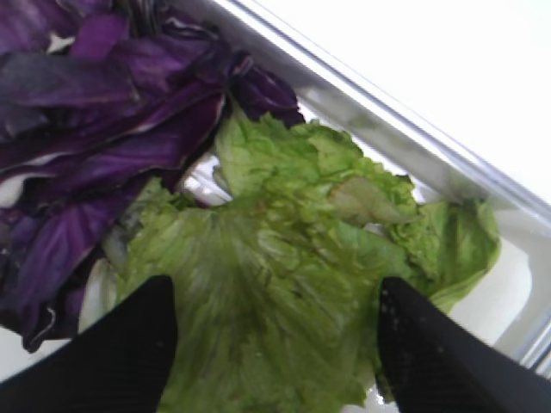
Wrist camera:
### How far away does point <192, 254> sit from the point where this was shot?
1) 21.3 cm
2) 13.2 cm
2

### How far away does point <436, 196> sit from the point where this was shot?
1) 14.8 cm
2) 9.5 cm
1

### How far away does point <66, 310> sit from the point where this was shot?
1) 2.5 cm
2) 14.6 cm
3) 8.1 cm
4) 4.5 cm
2

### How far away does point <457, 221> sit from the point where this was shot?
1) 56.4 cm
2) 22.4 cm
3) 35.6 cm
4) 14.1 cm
4

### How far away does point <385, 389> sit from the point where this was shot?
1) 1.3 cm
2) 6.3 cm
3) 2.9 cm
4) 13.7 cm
4

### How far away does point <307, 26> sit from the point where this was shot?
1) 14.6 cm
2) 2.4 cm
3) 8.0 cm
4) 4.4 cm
1

